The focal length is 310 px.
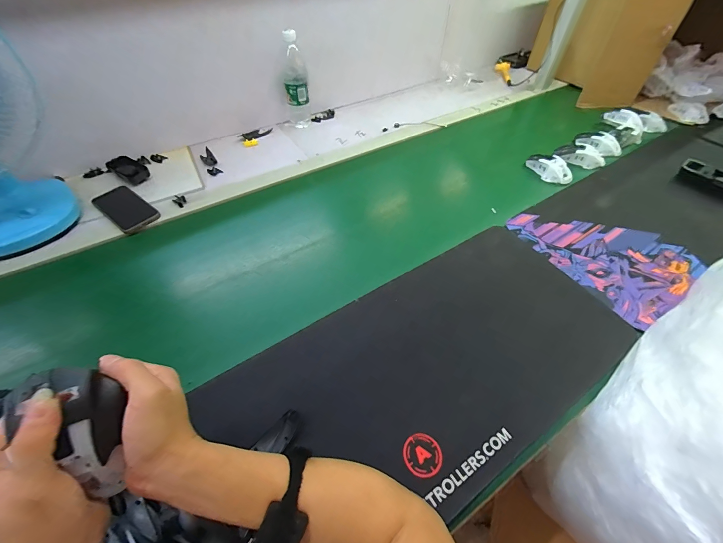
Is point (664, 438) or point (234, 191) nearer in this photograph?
point (664, 438)

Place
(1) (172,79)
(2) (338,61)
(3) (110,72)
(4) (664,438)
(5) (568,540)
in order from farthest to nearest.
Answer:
(2) (338,61), (1) (172,79), (3) (110,72), (5) (568,540), (4) (664,438)

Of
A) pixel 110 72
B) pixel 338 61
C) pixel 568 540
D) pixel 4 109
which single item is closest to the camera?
pixel 4 109

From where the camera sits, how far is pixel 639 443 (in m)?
0.345

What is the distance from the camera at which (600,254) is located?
59.3cm

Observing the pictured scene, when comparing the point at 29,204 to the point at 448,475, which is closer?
the point at 448,475

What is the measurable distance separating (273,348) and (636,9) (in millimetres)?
1248

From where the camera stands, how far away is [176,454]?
248 millimetres

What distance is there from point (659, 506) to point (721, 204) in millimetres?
699

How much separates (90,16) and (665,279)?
46.56 inches

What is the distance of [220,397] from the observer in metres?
0.415

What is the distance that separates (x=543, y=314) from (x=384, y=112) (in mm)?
753

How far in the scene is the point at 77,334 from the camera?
58.7cm

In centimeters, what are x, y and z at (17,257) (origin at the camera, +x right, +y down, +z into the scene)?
(-64.7, -2.6, 58.9)

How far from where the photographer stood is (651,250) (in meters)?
0.601

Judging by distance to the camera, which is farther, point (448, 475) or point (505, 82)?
point (505, 82)

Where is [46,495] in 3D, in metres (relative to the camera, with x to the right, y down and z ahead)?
(-0.207, 0.147, 0.206)

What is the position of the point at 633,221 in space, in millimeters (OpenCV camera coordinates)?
(571, -104, 658)

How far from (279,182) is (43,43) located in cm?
43.9

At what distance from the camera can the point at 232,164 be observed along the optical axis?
80.2 cm

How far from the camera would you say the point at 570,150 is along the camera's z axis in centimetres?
79.4

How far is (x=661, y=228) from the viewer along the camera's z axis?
0.644 metres

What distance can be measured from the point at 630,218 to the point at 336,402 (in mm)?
710
